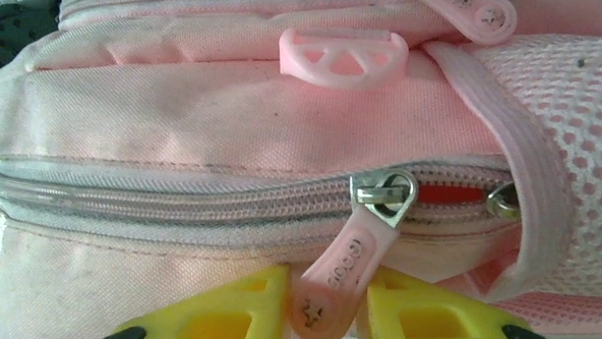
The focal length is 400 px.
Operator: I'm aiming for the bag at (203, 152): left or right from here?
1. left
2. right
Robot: 1.
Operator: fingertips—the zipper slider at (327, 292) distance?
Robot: 0.013 m
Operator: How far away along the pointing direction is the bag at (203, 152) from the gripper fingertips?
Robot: 0.017 m
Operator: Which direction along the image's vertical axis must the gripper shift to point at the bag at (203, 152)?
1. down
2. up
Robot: 2.
